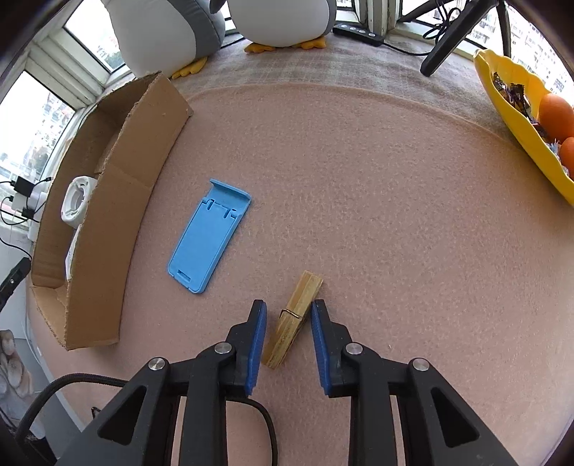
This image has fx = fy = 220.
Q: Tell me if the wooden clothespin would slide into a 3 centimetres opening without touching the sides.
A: Yep.
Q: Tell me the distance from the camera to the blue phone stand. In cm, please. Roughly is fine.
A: 14 centimetres.
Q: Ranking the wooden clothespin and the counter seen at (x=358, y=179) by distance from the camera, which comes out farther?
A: The counter.
